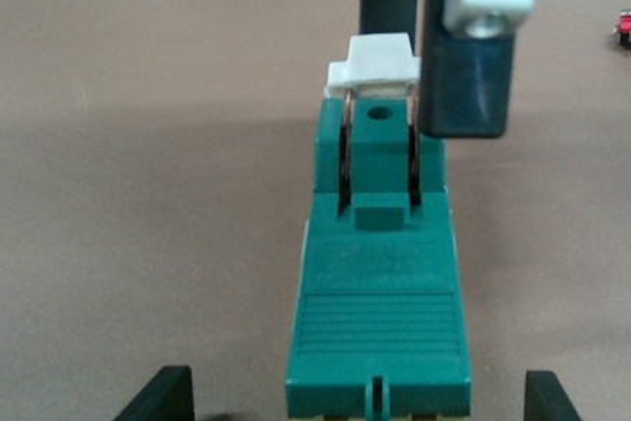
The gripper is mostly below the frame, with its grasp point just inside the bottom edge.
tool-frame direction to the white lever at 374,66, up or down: up
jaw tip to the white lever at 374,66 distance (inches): 4.4
